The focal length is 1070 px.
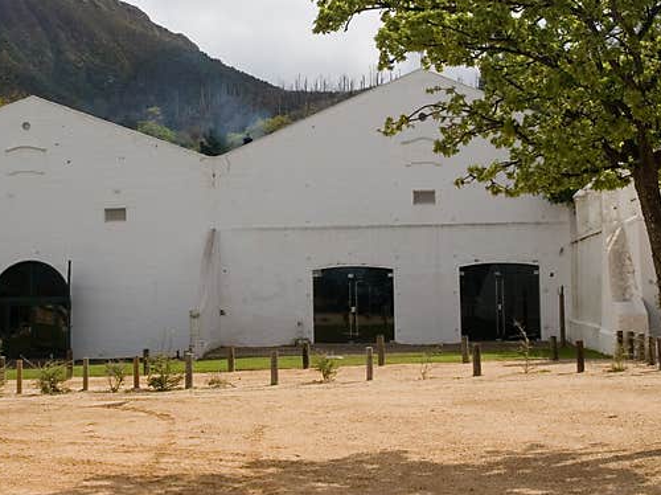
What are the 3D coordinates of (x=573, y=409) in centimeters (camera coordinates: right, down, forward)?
(323, 216, 1433)

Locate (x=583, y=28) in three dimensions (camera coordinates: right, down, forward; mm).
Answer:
(2423, -2092, 10129)

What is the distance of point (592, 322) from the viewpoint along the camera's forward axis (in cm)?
2759

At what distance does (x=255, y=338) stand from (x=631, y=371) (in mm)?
14155

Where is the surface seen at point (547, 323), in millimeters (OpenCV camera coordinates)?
(6252, 2181, 30806)

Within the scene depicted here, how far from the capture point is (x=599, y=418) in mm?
13391

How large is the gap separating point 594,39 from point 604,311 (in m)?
16.5

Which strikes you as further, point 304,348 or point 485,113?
point 304,348

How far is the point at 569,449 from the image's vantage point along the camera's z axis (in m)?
11.3

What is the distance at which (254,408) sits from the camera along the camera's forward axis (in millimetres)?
15554

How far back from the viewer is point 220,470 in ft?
34.5

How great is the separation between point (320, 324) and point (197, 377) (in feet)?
34.2

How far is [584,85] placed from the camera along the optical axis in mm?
10021

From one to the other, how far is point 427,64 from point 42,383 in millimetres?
10986

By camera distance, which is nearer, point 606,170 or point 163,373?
point 606,170

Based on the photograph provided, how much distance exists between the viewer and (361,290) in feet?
103

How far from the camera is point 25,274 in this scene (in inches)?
1243

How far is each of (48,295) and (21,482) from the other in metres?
22.1

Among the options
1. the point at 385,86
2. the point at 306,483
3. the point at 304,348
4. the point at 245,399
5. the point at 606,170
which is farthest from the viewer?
the point at 385,86

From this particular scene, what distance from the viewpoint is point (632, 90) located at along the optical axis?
990cm

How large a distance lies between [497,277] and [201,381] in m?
13.1

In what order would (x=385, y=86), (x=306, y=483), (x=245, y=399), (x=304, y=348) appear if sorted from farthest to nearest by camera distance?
(x=385, y=86), (x=304, y=348), (x=245, y=399), (x=306, y=483)

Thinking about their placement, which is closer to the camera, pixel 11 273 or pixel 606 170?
pixel 606 170
